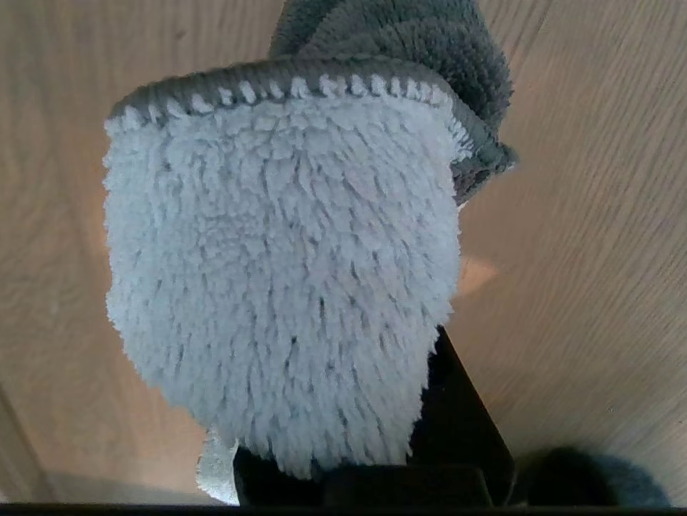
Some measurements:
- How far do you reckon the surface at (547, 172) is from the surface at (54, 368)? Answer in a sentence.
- The actual distance between the surface at (547, 172) and the surface at (54, 368) is close to 42.9 centimetres.
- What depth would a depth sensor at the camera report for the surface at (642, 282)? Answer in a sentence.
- Measured from the camera, the surface at (642, 282) is 32.3 centimetres away.
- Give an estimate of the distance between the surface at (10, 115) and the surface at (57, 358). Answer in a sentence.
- The surface at (10, 115) and the surface at (57, 358) are 23.5 centimetres apart.
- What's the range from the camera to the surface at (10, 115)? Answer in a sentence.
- In this image, the depth of the surface at (10, 115) is roughly 24.8 centimetres.
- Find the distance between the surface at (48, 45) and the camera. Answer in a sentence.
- The z-distance from the camera to the surface at (48, 45) is 22.4 centimetres.
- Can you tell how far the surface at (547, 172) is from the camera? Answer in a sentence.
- Along the camera's viewing axis, the surface at (547, 172) is 27.3 centimetres out.
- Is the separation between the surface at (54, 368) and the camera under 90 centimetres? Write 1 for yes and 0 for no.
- 1
